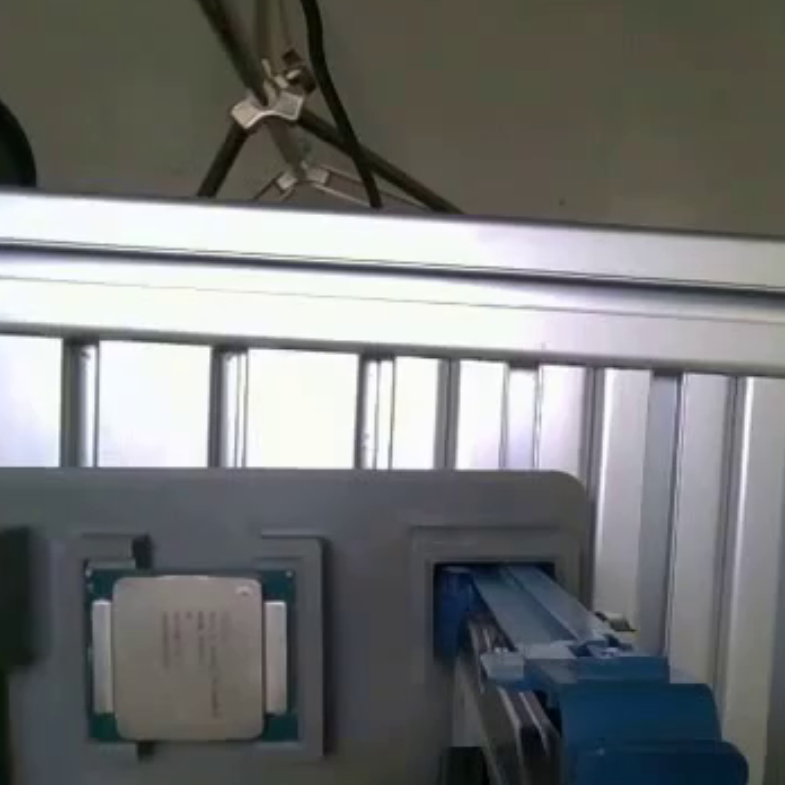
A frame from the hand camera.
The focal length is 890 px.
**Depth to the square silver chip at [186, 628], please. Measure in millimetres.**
Maybe 222 millimetres.

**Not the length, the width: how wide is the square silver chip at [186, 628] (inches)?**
About 1.5 inches.

